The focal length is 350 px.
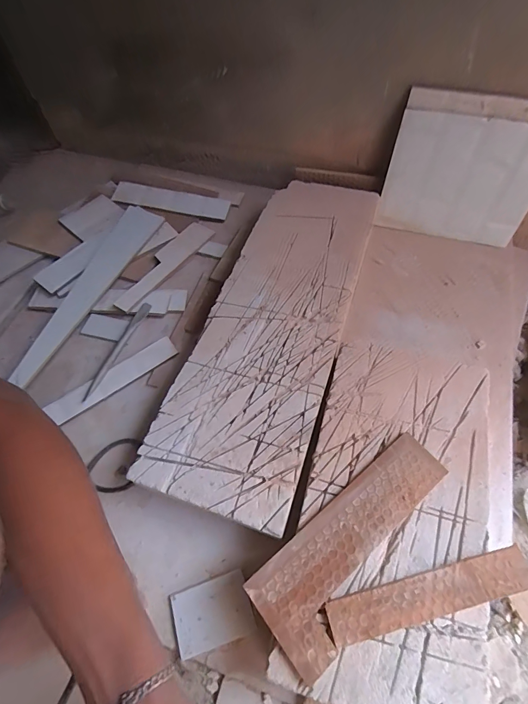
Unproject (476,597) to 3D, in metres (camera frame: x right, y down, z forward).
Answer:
(0.208, 0.239, 0.343)

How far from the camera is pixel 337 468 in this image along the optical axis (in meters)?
0.416

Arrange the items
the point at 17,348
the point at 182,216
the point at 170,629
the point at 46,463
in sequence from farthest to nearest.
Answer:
the point at 182,216
the point at 17,348
the point at 170,629
the point at 46,463

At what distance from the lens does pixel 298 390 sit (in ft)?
1.534

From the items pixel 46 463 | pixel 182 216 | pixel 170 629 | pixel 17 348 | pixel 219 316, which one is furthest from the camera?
pixel 182 216

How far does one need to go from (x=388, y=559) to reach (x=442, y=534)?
0.066m

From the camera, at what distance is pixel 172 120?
0.771 meters

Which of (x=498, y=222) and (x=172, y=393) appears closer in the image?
(x=172, y=393)

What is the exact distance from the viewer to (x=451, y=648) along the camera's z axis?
0.332 metres

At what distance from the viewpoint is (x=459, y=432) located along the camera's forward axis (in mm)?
430

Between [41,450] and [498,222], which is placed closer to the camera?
[41,450]

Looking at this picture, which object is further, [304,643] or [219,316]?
[219,316]

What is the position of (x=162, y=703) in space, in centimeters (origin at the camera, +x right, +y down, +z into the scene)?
(-6.1, 21.0, 21.0)

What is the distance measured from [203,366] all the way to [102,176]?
0.645 metres

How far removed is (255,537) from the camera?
444 mm

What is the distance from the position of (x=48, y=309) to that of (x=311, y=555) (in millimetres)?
575

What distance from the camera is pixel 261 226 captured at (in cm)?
63.1

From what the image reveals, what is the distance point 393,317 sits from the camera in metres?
0.610

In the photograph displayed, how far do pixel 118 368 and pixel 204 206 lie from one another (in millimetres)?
386

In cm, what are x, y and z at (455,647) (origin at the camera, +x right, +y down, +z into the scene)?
(18.2, 27.9, 33.2)

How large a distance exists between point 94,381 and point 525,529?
71.8 centimetres

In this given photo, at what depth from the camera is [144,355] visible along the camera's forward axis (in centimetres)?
57.0

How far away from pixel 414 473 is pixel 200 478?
9.69 inches
